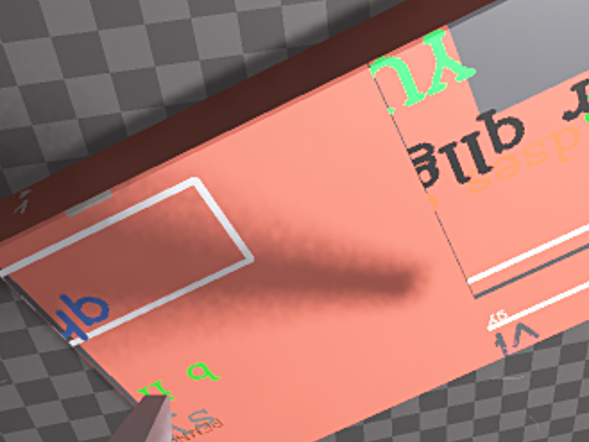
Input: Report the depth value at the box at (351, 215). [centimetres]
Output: About 17.7 cm.
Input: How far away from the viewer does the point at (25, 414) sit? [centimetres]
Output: 23.6 cm, roughly.
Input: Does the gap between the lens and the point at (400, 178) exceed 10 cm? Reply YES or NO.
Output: YES
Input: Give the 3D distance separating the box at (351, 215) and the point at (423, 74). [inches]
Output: Best guess: 1.6 in.
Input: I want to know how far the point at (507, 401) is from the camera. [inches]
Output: It's about 10.5 in away.
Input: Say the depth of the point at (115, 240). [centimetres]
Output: That's 17.2 cm.
